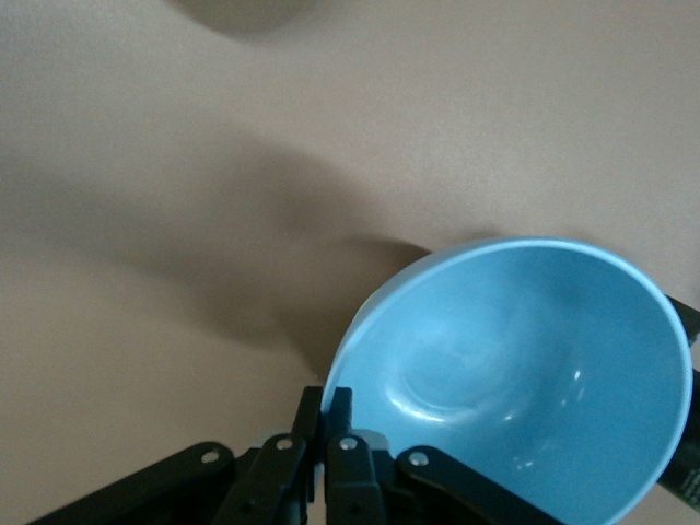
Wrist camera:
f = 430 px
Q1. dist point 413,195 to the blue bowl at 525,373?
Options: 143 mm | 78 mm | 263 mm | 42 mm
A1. 143 mm

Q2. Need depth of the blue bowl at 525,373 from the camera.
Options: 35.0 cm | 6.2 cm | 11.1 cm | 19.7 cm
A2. 19.7 cm

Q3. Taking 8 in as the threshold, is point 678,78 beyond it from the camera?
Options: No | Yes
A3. Yes

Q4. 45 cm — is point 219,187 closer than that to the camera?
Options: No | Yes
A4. Yes

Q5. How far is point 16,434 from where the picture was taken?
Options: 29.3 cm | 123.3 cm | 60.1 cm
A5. 29.3 cm

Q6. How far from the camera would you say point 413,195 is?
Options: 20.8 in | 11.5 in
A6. 11.5 in

